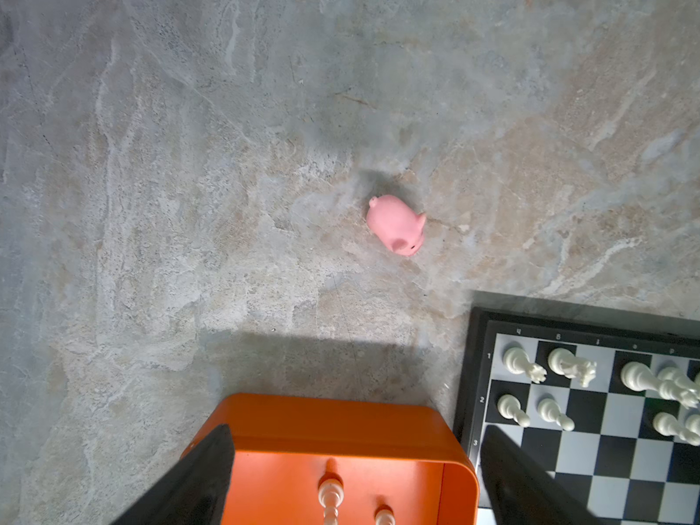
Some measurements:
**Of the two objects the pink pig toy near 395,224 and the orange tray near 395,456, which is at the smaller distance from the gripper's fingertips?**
The orange tray

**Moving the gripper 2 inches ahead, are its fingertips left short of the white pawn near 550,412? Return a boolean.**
True

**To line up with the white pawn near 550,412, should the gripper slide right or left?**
Right

